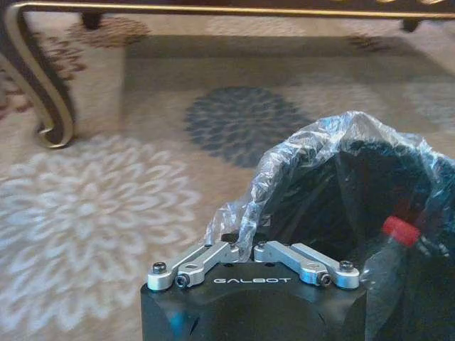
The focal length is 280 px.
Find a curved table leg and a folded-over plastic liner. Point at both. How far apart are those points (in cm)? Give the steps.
Curved table leg: pixel (23, 60), depth ≈ 50.9 cm
Folded-over plastic liner: pixel (324, 191), depth ≈ 22.0 cm
Offset across the image ≈ 50.4 cm
Depth offset = 50.9 - 22.0 = 28.9 cm
Total distance = √(offset across the image² + depth offset²) = √(50.4² + 28.9²) = 58.1 cm
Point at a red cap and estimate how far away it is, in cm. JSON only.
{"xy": [397, 224], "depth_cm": 22.2}
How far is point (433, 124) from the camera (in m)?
0.889
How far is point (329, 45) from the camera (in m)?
1.220
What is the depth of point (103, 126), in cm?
73.5
